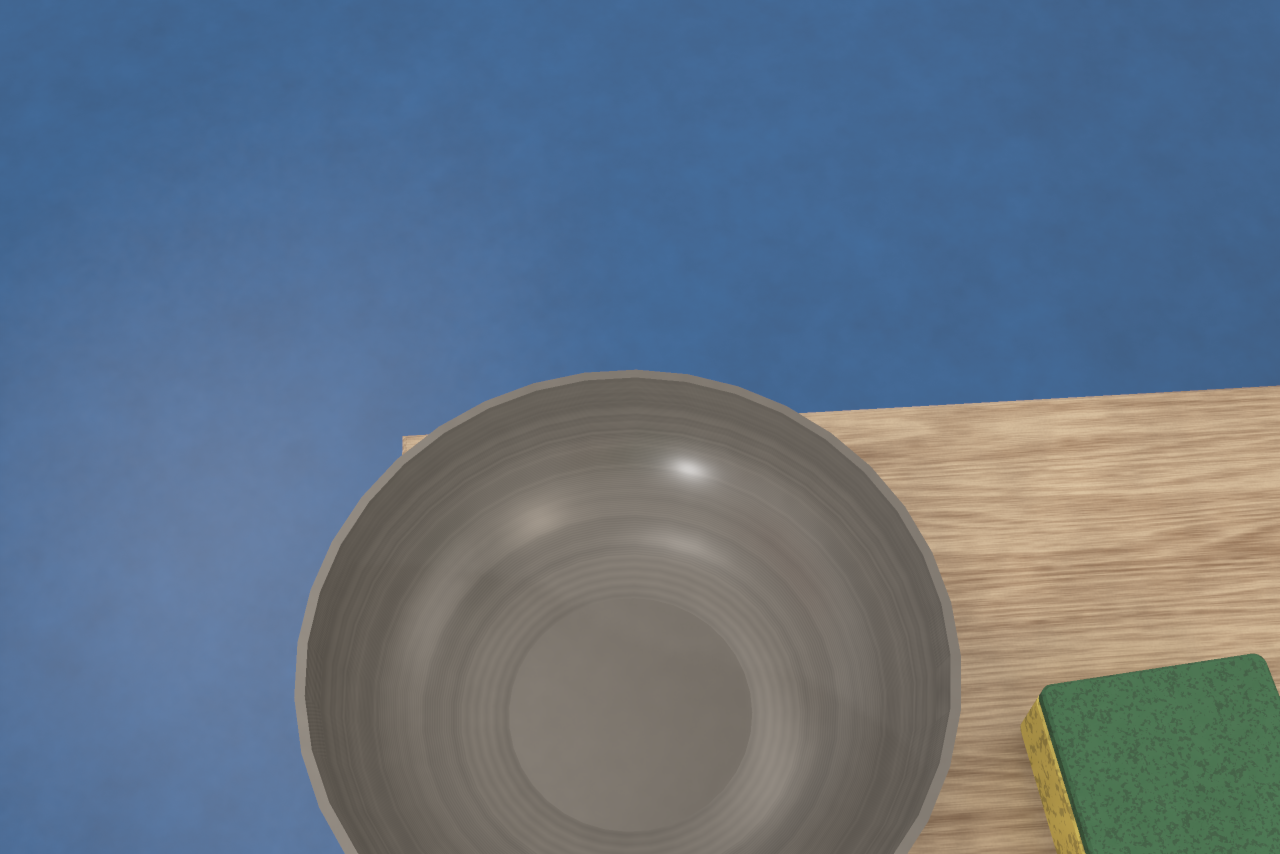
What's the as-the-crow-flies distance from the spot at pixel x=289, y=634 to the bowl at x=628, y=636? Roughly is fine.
roughly 0.86 metres

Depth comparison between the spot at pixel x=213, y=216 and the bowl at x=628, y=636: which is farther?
the spot at pixel x=213, y=216

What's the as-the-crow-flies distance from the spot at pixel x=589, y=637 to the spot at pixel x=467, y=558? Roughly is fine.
roughly 0.05 metres

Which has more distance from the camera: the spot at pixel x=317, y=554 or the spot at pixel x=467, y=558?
the spot at pixel x=317, y=554

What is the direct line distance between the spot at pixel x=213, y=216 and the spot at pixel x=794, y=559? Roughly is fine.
roughly 1.17 metres

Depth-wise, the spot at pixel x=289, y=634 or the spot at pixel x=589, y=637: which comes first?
the spot at pixel x=589, y=637

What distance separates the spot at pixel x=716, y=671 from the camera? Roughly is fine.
roughly 0.48 metres

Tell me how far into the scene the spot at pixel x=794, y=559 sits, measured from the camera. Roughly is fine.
roughly 0.49 metres

